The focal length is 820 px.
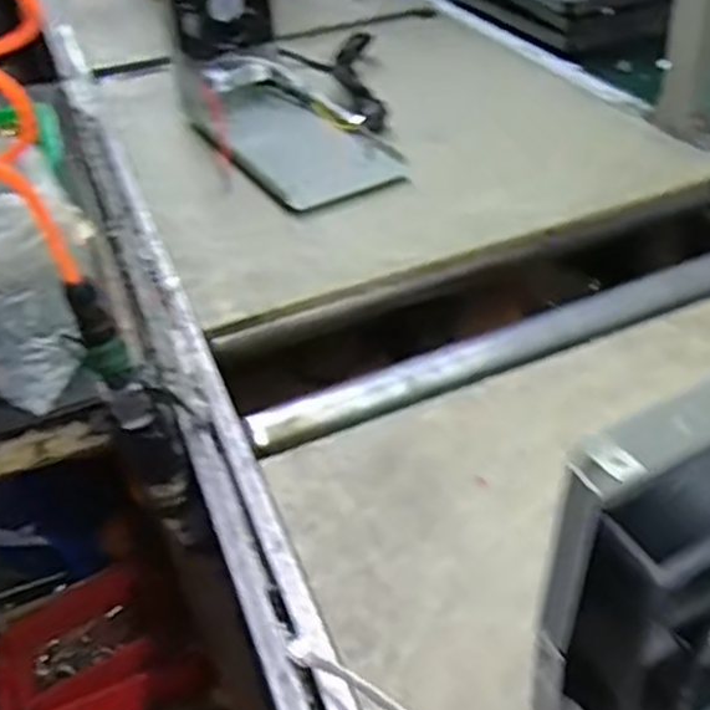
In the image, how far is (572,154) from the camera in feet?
3.12

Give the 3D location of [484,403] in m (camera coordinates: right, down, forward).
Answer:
(0.100, 0.037, 0.636)

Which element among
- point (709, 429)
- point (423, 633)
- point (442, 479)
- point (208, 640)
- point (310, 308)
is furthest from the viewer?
point (208, 640)

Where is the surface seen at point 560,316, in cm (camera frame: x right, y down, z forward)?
(18.6, -3.5, 73.6)

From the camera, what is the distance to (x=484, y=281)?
2.865ft

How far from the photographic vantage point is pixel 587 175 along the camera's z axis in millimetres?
920

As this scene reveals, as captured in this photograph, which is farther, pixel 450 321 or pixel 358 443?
pixel 450 321

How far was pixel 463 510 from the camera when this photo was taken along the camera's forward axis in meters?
0.57

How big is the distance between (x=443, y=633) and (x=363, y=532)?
0.297 feet

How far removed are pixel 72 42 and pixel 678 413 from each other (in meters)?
1.44

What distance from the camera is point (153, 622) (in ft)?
2.93

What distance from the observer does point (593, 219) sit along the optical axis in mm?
876

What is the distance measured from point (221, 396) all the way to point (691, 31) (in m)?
0.67

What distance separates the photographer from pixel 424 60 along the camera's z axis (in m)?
1.09

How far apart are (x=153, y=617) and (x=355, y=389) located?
379mm

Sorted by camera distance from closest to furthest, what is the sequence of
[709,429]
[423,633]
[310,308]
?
[709,429], [423,633], [310,308]

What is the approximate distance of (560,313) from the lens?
2.419ft

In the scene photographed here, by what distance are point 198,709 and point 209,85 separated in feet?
2.45

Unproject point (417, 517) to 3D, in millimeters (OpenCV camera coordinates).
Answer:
(43, 111, 572)

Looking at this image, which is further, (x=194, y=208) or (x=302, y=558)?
(x=194, y=208)

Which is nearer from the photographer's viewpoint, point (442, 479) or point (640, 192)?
point (442, 479)

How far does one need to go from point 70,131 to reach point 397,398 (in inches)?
27.06

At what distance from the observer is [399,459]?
24.04 inches
